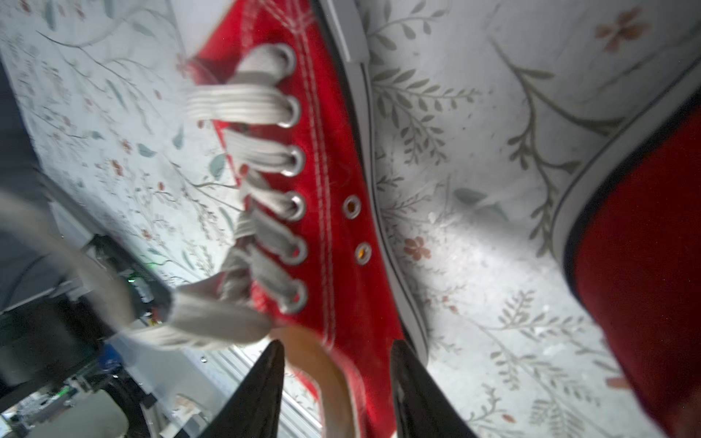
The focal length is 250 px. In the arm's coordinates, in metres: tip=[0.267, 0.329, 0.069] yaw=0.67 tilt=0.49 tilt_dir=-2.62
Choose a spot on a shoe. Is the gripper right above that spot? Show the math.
Shoe: at (278, 72)
Where the gripper would land: (345, 346)
Error right in the image ≈ -0.031 m
Error up in the image ≈ 0.092 m
Image right, in the arm's axes = (cos(yaw), sin(yaw)) = (cos(0.67), sin(0.67)) = (0.784, 0.621)
Image up, in the arm's axes = (-sin(yaw), cos(yaw)) = (-0.621, 0.784)
Move = error right × image right + error up × image up = -0.031 × (0.784, 0.621) + 0.092 × (-0.621, 0.784) = (-0.081, 0.053) m
Goal = tip + move = (0.267, 0.329) + (-0.081, 0.053) = (0.186, 0.382) m
Length of the move = √((-0.081)² + 0.053²) = 0.097 m
Lined up (within 0.02 m)? 0.097 ≥ 0.02, so no
